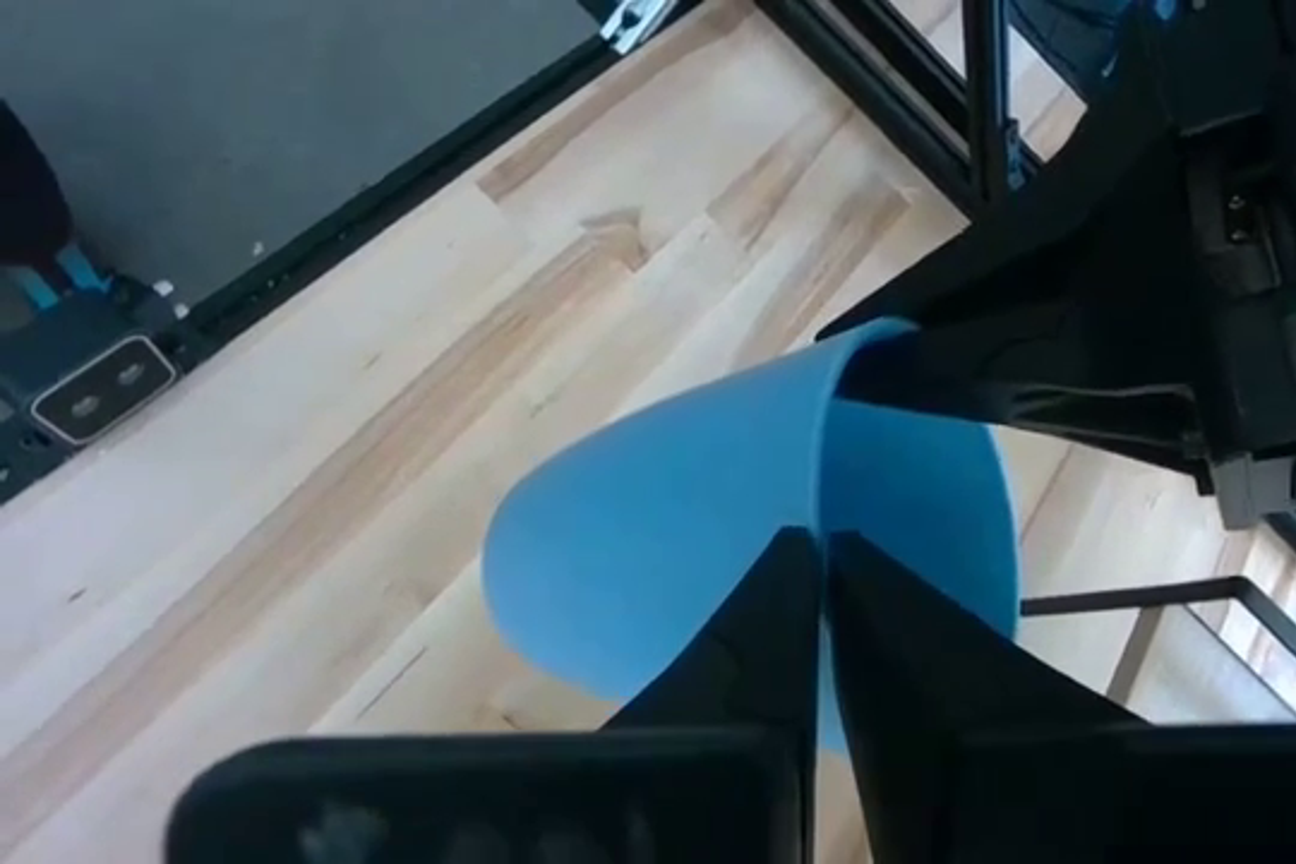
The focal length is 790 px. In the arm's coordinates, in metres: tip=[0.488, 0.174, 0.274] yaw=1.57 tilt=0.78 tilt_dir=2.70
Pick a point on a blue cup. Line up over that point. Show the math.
Blue cup: pixel (632, 529)
Where the gripper would land: (549, 657)
Gap right in the picture ≈ -0.021 m (measured parallel to the ground, though from here the point appears right of the landing spot)
Gap up in the picture ≈ 0.010 m
Picture right, in the arm's axes = (cos(yaw), sin(yaw)) = (cos(1.57), sin(1.57)) = (0.001, 1.000)
Picture up, in the arm's axes = (-sin(yaw), cos(yaw)) = (-1.000, 0.001)
Move = gap right * picture right + gap up * picture up = -0.021 * (0.001, 1.000) + 0.010 * (-1.000, 0.001) = (-0.010, -0.021) m
Goal = tip + move = (0.488, 0.174) + (-0.010, -0.021) = (0.478, 0.153) m
Distance to move = sqrt((-0.010)^2 + (-0.021)^2) = 0.023 m
Lined up before the move (within 0.02 m)? 0.023 >= 0.02, so no
